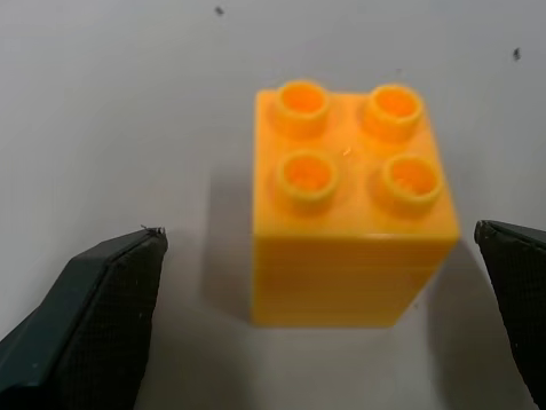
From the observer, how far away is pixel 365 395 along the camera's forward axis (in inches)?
3.50

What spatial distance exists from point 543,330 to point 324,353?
1.62 inches

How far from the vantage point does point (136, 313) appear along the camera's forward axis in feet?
0.261

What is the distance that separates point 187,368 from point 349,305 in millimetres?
35

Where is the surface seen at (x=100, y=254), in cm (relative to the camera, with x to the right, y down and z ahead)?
(-2.9, 0.8, 7.6)

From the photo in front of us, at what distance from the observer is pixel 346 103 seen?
0.271ft

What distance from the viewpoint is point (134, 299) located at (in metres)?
0.079

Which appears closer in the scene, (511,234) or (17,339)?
(17,339)

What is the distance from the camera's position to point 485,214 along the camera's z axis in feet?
0.349

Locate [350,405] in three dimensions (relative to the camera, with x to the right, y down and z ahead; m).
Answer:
(0.015, 0.040, 0.088)

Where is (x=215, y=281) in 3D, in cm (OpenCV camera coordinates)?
(-1.3, 1.7, 9.9)

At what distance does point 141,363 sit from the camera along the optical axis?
82 millimetres

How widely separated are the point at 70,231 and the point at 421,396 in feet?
0.278

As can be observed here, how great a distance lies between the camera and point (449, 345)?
0.308 ft

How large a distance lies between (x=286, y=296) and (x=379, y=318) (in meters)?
0.021

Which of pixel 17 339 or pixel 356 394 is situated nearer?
pixel 17 339

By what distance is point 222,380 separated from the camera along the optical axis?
0.089 metres

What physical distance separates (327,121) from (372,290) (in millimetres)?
32

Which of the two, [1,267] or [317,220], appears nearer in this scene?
[317,220]

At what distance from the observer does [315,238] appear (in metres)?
0.070

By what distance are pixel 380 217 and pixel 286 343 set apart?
0.124 ft
